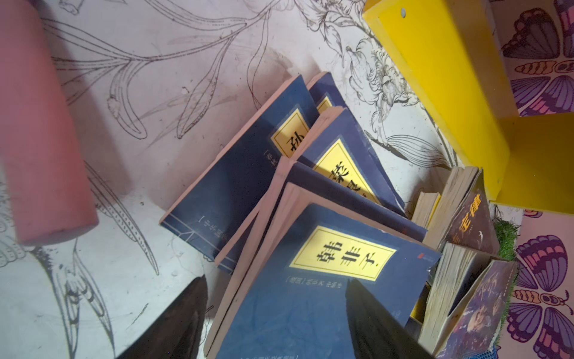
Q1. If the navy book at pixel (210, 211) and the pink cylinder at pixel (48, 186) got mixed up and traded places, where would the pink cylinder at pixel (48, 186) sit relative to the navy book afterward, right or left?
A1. Right

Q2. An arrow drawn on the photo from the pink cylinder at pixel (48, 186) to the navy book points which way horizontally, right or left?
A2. Right

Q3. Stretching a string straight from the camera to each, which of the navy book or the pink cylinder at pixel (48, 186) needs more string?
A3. The navy book

